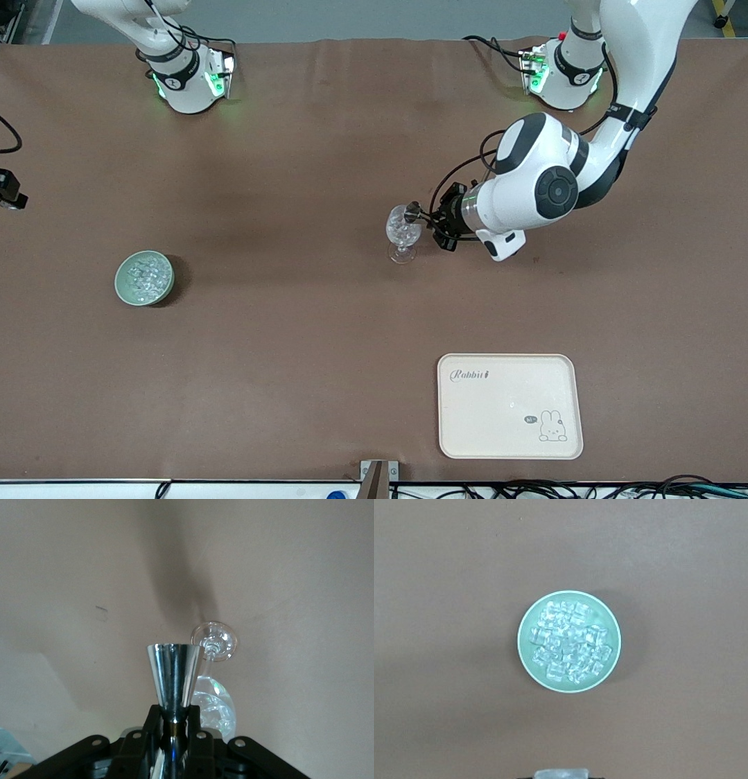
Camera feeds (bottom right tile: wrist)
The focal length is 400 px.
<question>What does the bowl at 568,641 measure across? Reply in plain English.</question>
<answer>Probably around 13.8 cm.</answer>
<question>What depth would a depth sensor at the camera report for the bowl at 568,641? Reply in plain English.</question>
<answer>It's about 54.9 cm away.</answer>
